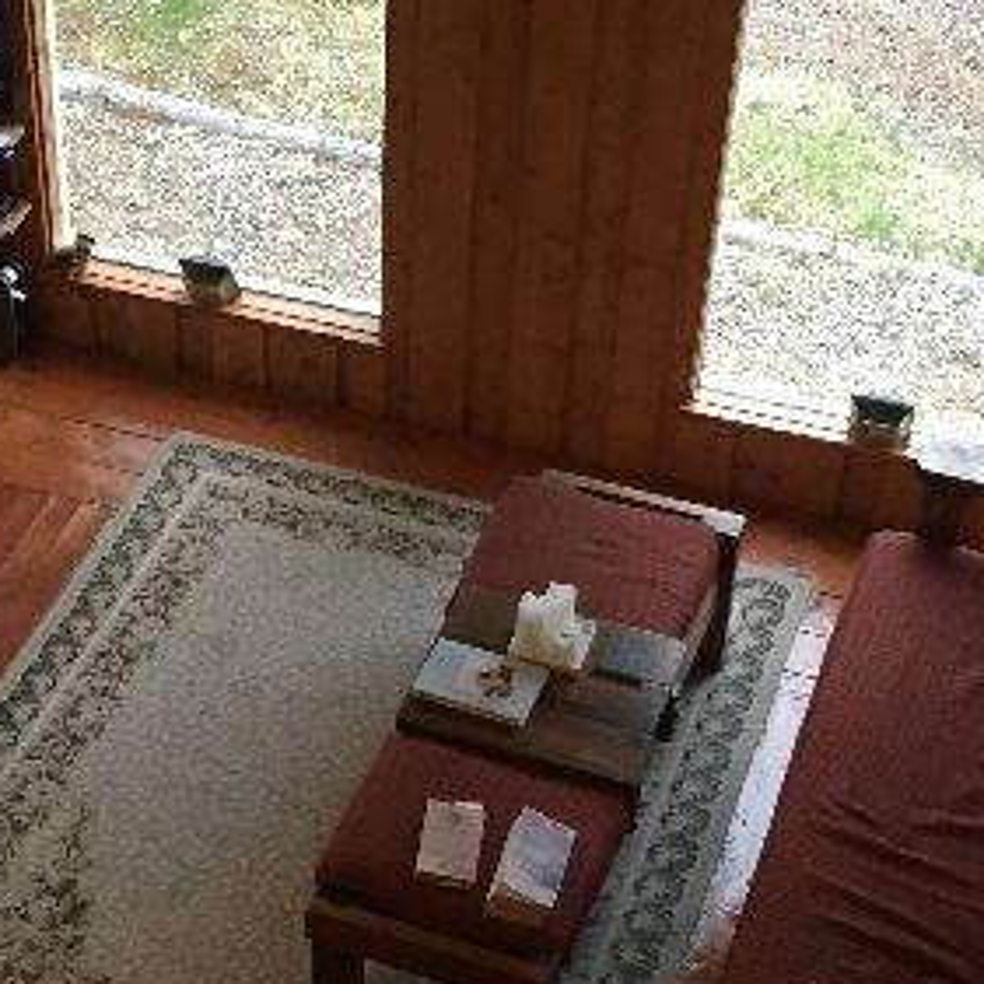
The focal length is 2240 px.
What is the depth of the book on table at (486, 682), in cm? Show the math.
Edge pixels: (419, 664), (537, 702)
Physical size ≈ 23.8 cm
Size in pixels = √((537 - 419)² + (702 - 664)²) = 124 px
Depth = focal length × physical size / size in pixels = 2240 × 23.8 / 124 = 429.9 cm
